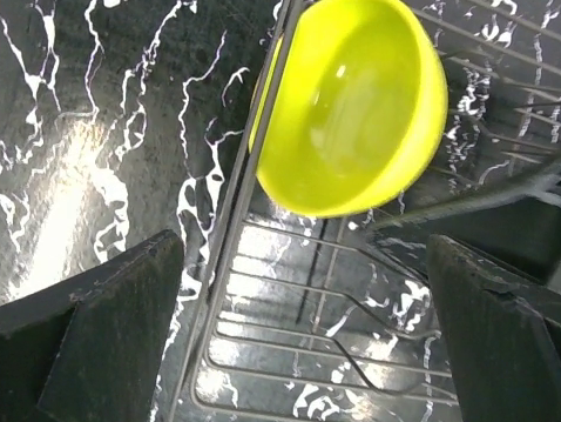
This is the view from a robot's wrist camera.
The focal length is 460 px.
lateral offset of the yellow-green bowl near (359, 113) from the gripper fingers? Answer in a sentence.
In the left-right direction, the yellow-green bowl is displaced from the claw by 1.0 inches to the right.
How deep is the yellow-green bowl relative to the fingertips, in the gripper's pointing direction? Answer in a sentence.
The approach-axis offset between the TCP and the yellow-green bowl is 4.0 inches.
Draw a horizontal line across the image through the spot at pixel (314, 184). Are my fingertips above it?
No.
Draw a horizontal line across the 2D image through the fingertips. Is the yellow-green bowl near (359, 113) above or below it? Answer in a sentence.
In the 2D image, the yellow-green bowl near (359, 113) is above the fingertips.
